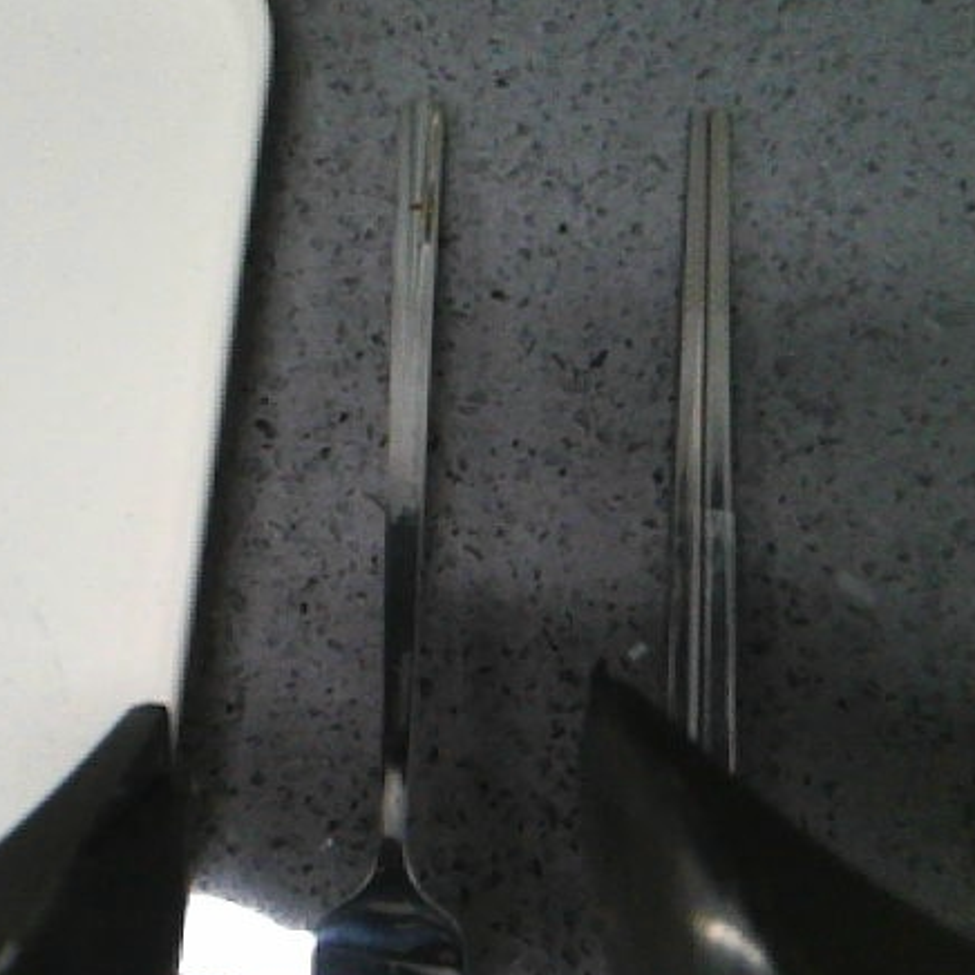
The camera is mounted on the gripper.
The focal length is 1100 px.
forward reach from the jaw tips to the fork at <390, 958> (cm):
3.4
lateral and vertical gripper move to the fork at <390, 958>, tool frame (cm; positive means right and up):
(0.1, -5.7)
